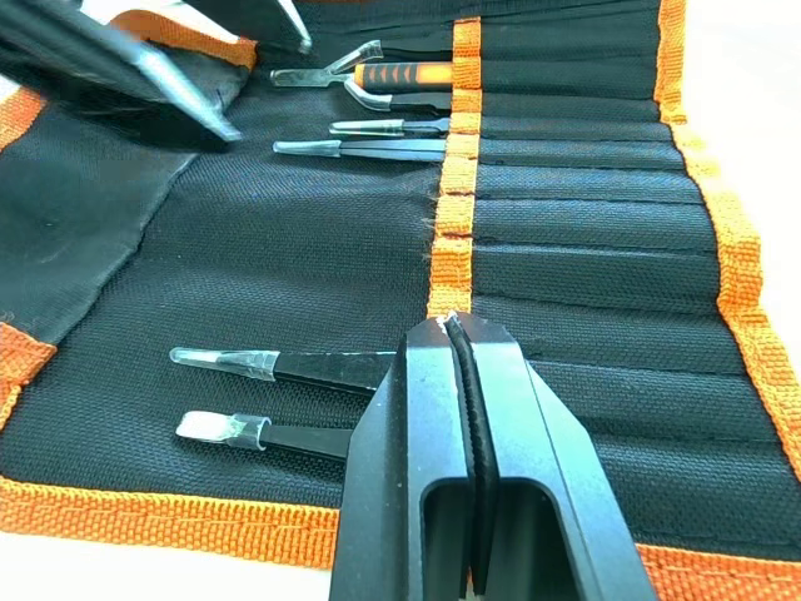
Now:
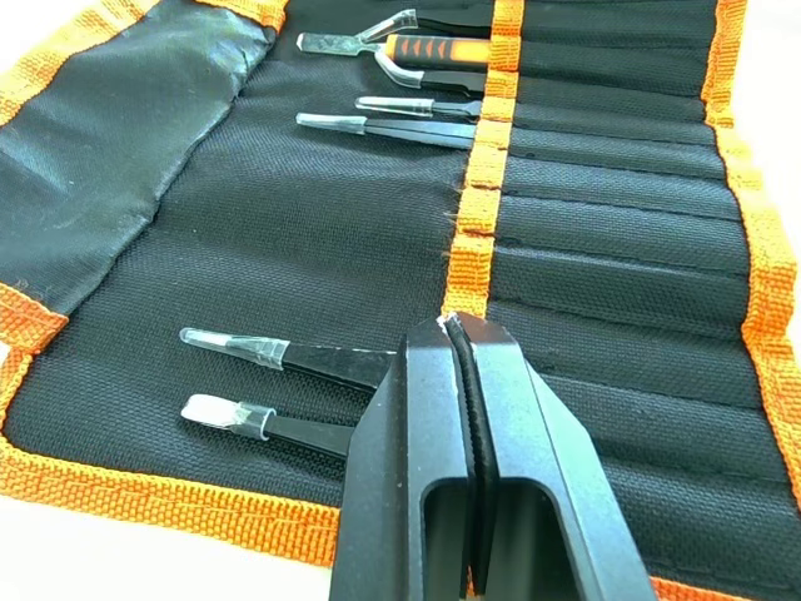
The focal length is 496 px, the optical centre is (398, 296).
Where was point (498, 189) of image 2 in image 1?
[472, 194]
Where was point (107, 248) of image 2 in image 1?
[92, 278]
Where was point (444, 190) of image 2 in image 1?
[421, 200]
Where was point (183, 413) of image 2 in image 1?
[178, 431]
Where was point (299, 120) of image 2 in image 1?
[276, 148]
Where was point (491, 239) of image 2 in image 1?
[469, 239]
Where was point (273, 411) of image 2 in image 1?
[268, 420]
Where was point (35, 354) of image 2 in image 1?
[24, 385]
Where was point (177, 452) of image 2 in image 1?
[173, 469]
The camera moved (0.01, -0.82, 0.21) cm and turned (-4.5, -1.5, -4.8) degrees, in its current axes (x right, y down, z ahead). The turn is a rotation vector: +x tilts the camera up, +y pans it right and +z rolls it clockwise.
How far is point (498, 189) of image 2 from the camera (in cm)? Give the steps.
In image 1: (472, 194)
Lens distortion: small
With the camera's turn undone = (472, 194) rotated by (4.5, 1.5, 4.8) degrees = (497, 159)
Parallax in y = 159 - 189 = -30 px
Pixels from centre = 159 - 296 = -137 px
Depth = (focal length * move down - pixels from centre * move ahead) / parallax = (496 * (-0.82) - (-137) * 0.21) / (-30) = (-406.72 - (-28.77)) / (-30) = -377.95 / (-30) = 12.6 cm
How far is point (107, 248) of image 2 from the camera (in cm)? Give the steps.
In image 1: (92, 278)
Lens distortion: small
With the camera's turn undone = (92, 278) rotated by (4.5, 1.5, 4.8) degrees = (111, 215)
Parallax in y = 215 - 248 = -33 px
Pixels from centre = 215 - 296 = -81 px
Depth = (focal length * move down - pixels from centre * move ahead) / parallax = (496 * (-0.82) - (-81) * 0.21) / (-33) = (-406.72 - (-17.01)) / (-33) = -389.71 / (-33) = 11.8 cm
